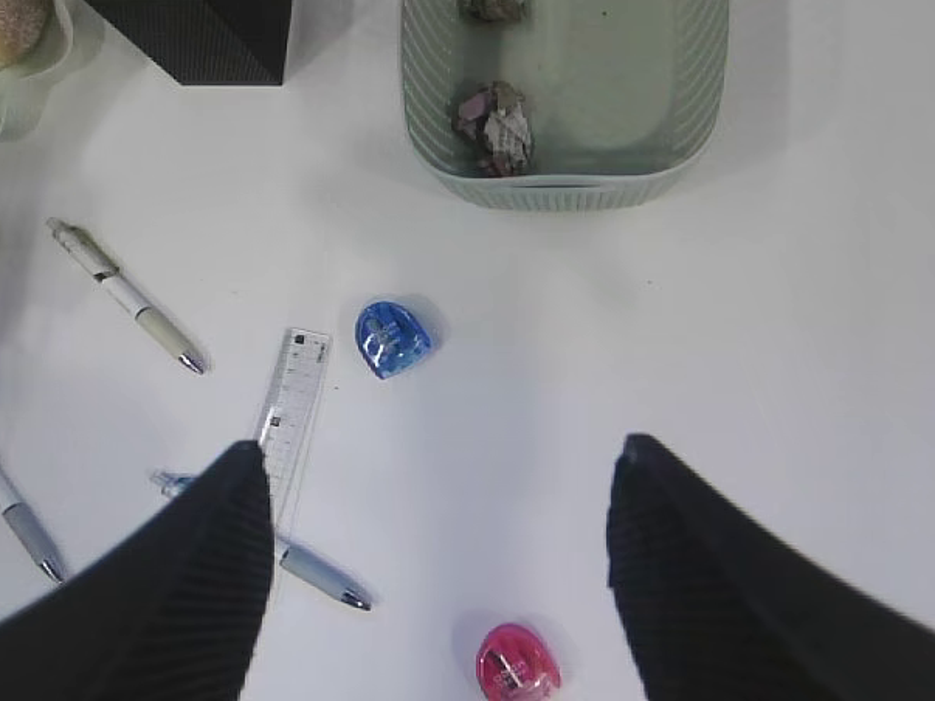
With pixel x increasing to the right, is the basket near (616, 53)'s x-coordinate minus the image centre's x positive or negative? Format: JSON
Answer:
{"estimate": "positive"}
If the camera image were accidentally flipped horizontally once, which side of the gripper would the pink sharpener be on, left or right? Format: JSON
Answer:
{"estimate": "left"}
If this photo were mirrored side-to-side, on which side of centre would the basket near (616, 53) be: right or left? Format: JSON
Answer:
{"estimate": "left"}
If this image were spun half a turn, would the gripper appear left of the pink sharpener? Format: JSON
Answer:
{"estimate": "no"}
